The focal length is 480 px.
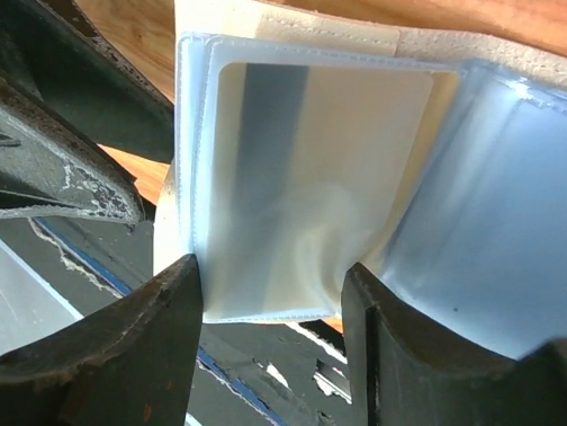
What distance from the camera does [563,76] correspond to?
0.102m

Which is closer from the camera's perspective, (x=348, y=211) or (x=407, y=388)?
(x=407, y=388)

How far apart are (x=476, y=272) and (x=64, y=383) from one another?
0.109 m

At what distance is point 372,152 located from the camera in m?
0.123

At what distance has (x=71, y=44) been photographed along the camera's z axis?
0.442ft

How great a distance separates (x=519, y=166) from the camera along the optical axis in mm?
115

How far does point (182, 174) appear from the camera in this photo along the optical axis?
0.121m

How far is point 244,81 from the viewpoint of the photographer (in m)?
0.105

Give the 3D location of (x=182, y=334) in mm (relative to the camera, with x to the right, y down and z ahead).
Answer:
(-26, 31, 125)

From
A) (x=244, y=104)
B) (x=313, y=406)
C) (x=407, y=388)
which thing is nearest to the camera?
(x=407, y=388)

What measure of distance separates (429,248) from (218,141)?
0.228ft

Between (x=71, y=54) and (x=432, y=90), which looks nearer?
(x=432, y=90)

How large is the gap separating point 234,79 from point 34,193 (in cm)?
7.1

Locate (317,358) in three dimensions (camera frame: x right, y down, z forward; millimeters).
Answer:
(14, 58, 194)

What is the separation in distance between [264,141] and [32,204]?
71 mm

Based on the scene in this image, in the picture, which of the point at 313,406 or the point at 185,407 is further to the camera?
the point at 313,406

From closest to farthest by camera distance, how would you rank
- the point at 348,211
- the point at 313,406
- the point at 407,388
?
the point at 407,388, the point at 348,211, the point at 313,406

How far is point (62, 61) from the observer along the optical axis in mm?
140

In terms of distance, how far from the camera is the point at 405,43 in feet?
0.377

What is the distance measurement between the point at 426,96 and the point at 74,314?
296 mm

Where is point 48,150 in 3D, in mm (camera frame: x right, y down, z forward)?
(-58, -15, 120)

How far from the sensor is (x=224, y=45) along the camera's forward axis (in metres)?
0.101
